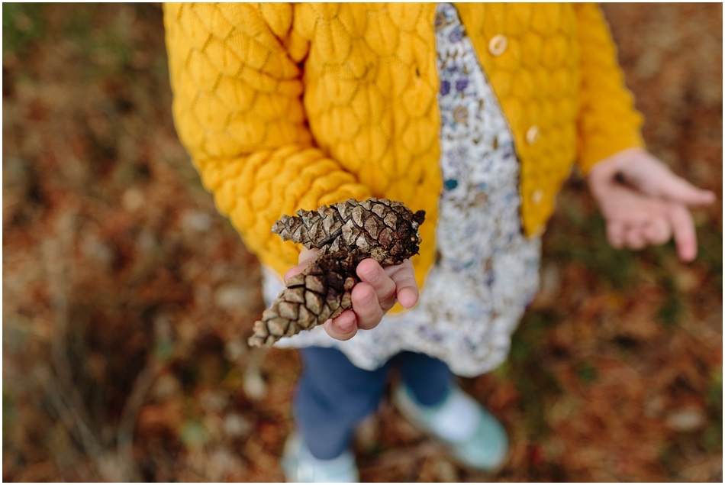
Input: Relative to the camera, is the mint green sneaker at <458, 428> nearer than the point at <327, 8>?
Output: no
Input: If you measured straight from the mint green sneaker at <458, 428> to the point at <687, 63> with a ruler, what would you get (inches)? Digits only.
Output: 20.2
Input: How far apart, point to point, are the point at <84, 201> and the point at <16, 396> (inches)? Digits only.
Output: 8.5
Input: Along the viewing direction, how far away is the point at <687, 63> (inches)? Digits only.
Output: 31.3
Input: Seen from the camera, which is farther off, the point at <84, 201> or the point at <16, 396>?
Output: point at <84, 201>
